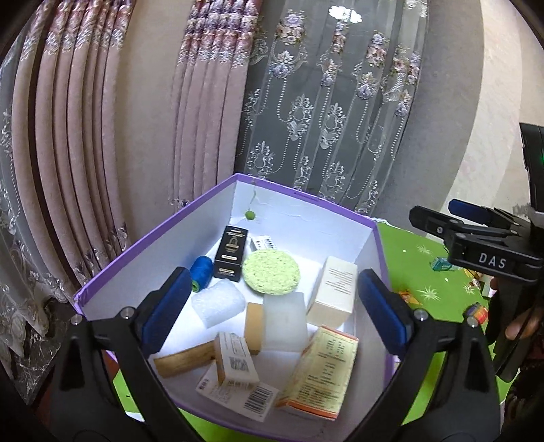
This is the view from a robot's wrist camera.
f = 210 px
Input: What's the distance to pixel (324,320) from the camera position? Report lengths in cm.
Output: 24.2 cm
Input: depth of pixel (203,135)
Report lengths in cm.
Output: 84.3 cm
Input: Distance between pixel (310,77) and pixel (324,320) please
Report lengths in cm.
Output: 91.3 cm
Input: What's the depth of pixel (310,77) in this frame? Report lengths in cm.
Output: 75.7 cm
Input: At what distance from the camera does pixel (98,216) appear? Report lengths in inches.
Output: 23.9 in
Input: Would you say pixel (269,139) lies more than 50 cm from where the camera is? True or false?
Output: true
